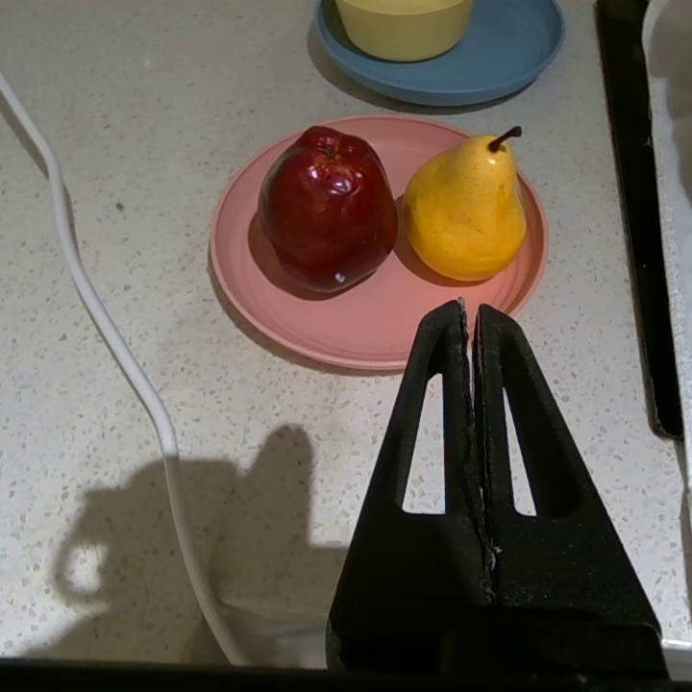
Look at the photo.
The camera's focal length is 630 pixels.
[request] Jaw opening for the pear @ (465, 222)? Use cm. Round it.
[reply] about 6cm
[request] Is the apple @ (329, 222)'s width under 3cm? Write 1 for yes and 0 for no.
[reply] 0
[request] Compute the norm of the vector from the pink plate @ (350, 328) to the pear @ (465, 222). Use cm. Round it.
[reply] about 8cm
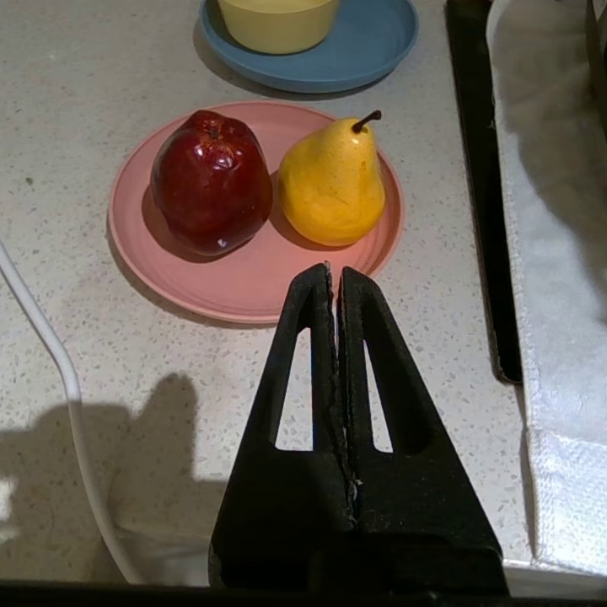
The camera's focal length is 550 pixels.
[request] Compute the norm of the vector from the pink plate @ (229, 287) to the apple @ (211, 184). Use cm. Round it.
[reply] about 7cm
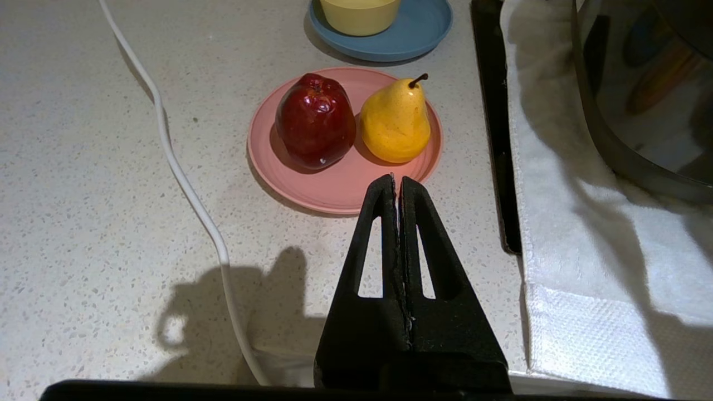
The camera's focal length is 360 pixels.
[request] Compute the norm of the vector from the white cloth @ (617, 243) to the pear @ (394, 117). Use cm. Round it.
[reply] about 23cm
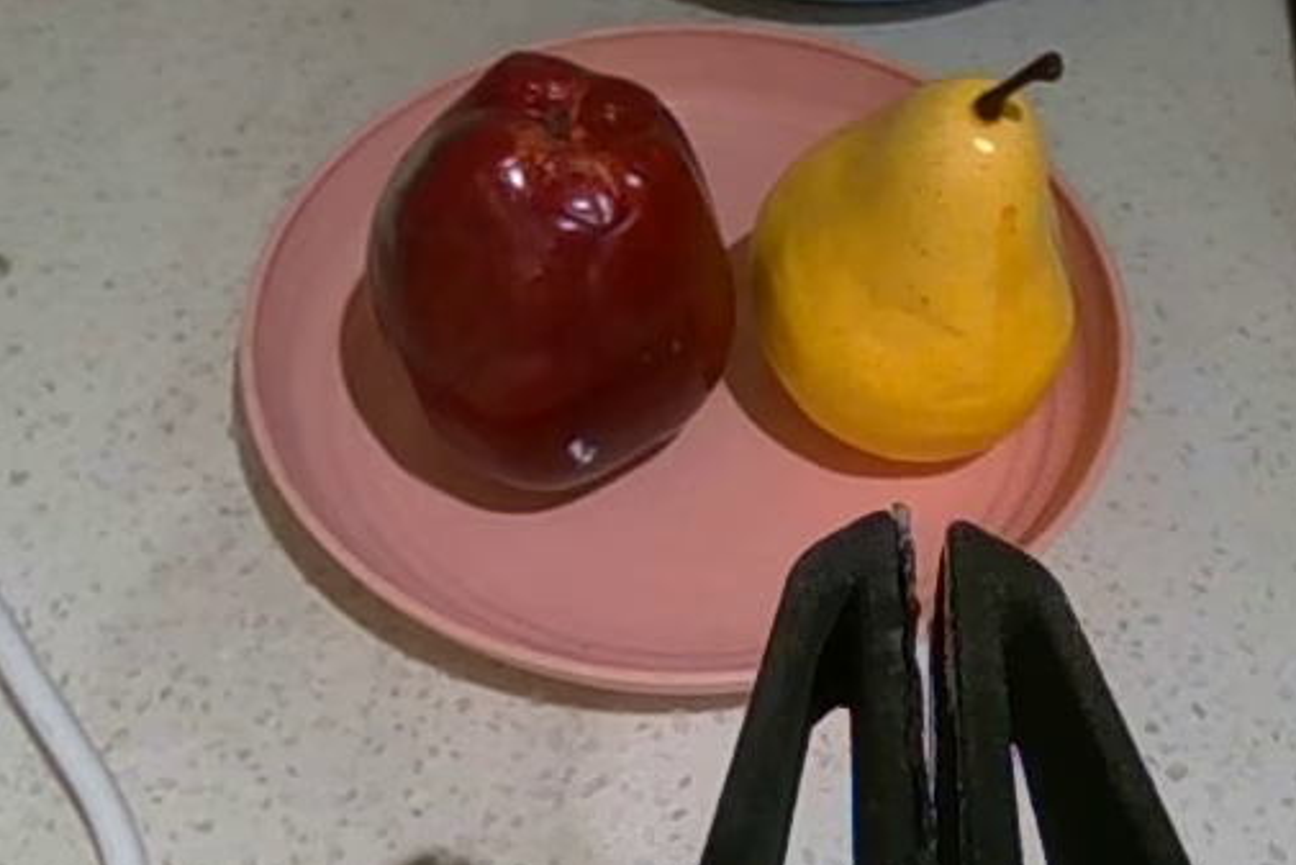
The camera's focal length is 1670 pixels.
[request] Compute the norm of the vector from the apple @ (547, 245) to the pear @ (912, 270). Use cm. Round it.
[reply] about 7cm
